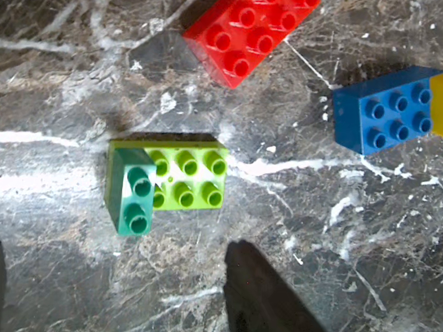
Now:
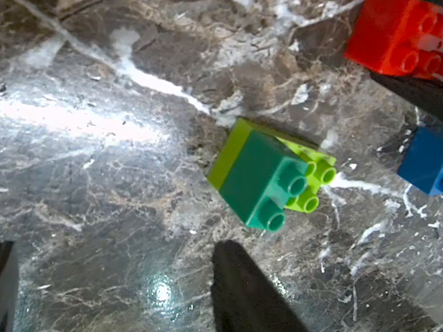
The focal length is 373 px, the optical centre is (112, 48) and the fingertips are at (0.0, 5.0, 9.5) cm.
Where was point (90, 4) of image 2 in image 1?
out of view
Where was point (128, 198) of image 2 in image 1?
[34, 237]
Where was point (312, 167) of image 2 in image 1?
[168, 165]
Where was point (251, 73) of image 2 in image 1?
[104, 101]
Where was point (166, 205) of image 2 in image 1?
[75, 235]
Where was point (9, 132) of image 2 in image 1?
out of view
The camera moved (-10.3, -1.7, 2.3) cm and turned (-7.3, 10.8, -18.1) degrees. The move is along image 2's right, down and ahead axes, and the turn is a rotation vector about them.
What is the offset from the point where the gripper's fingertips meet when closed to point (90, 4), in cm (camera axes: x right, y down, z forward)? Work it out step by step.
Same point in image 1: out of view, so can't triangulate
Estimated depth ~ 12.6 cm
Right of the camera = (x - centre x) * depth / focal length = (90 - 112) * 12.6 / 373 = -0.7 cm
Down from the camera = (y - centre y) * depth / focal length = (4 - 48) * 12.6 / 373 = -1.5 cm
From the fingertips = (right, down, depth) - fingertips = (-0.7, -1.5, 12.6) - (0.0, 5.0, 9.5) = (-0.7, -6.5, 3.1) cm
Between the fingers? no
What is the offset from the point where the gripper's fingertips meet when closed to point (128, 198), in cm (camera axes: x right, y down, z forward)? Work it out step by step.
Same point in image 1: (34, 237)
Lens distortion: small
Corrected for the turn = (34, 237) rotated by (7.3, -10.8, 18.1) degrees = (-86, 148)
Disparity in x = -86 - 128 = -214 px
Pixels from centre = -86 - 112 = -198 px
Depth = (focal length * move right - pixels from centre * move ahead) / disparity = (373 * (-10.3) - (-198) * 2.3) / (-214) = (-3841.9 - (-455.4)) / (-214) = -3386.5 / (-214) = 15.8 cm
Right of the camera ~ 0.7 cm
Down from the camera ~ 5.9 cm
From the fingertips = (right, down, depth) - fingertips = (0.7, 5.9, 15.8) - (0.0, 5.0, 9.5) = (0.7, 0.9, 6.3) cm
Between the fingers? no
